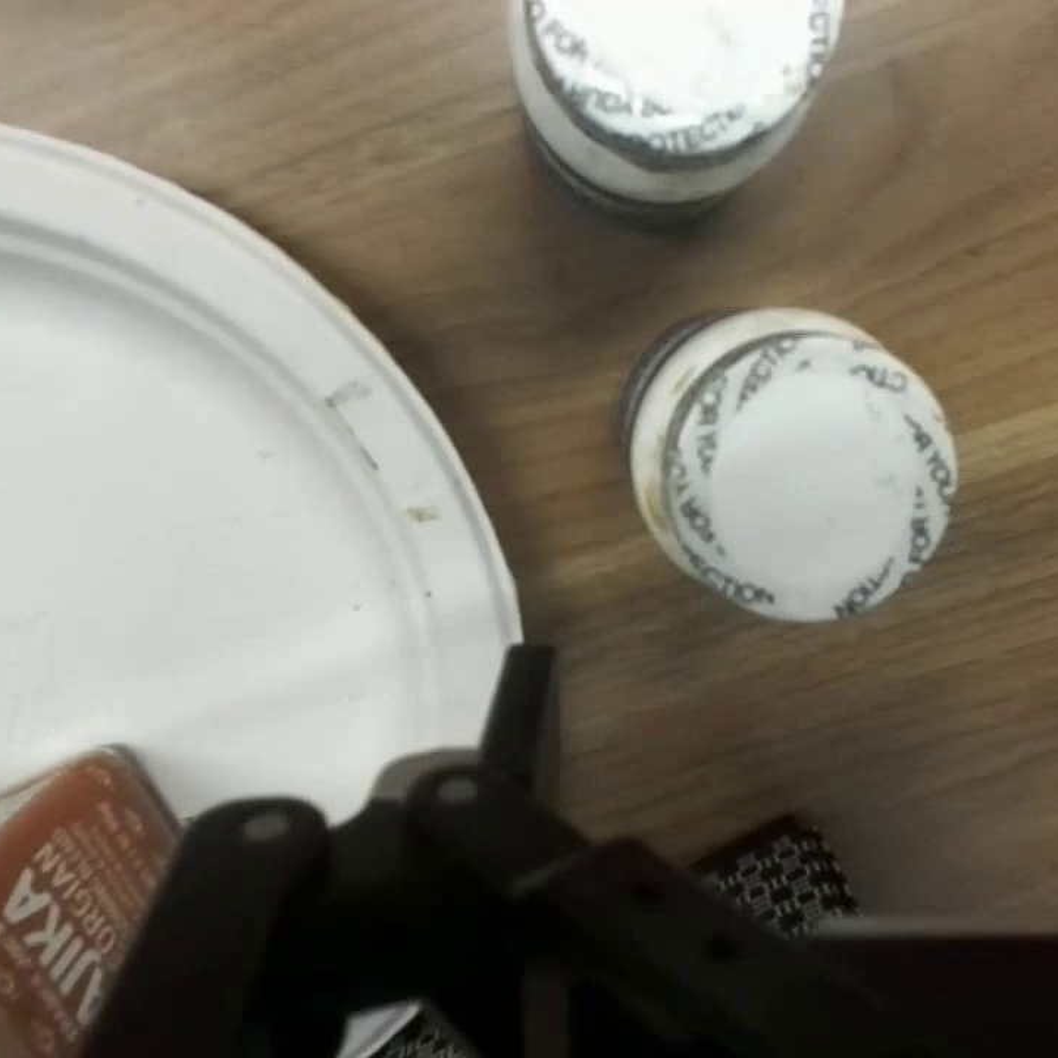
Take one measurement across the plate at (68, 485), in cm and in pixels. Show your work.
True size ~ 12.1 cm
Opposite edges: (108, 743), (113, 157)
Size in pixels = sqrt((113 - 108)**2 + (743 - 157)**2) = 586 px
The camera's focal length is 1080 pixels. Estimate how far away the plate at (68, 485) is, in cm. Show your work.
Depth = focal length * true size / size in pixels = 1080 * 12.1 / 586 = 22.3 cm
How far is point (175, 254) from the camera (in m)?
0.192
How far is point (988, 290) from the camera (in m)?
0.225
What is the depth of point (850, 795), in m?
0.248
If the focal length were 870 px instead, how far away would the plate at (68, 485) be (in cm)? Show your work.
Depth = focal length * true size / size in pixels = 870 * 12.1 / 586 = 18.0 cm
